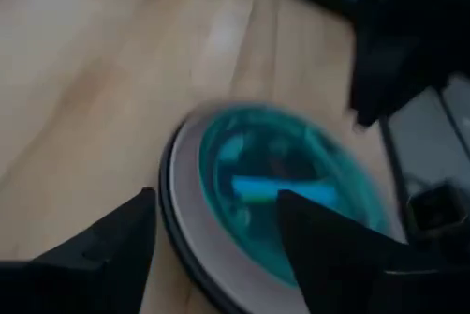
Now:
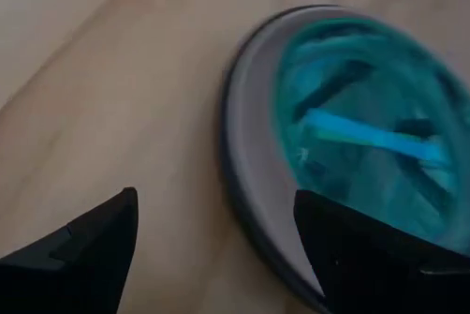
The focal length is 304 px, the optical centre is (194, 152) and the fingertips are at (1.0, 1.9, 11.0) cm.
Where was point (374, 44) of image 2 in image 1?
[270, 120]
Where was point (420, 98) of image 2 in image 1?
[311, 154]
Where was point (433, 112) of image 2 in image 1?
[321, 161]
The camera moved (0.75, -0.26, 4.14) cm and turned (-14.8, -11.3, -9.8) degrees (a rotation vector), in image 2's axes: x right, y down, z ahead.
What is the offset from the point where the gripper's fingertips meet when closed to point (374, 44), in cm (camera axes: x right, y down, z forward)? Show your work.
In image 1: (270, 120)
Lens distortion: small, but the shift is too small to rely on once the turn is undone
Depth by eye ~ 19.3 cm
Right of the camera ~ 11.6 cm
Down from the camera ~ -6.9 cm
Offset = (right, down, depth) - fingertips = (11.6, -6.9, 19.3) - (1.0, 1.9, 11.0) = (10.6, -8.8, 8.3) cm
Between the fingers? no
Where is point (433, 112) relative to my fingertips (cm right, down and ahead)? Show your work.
In image 1: (321, 161)
Lens distortion: small, but the shift is too small to rely on once the turn is undone
Depth by eye ~ 19.5 cm
Right of the camera ~ 15.6 cm
Down from the camera ~ -2.6 cm
Offset = (right, down, depth) - fingertips = (15.6, -2.6, 19.5) - (1.0, 1.9, 11.0) = (14.6, -4.5, 8.5) cm
Between the fingers? no
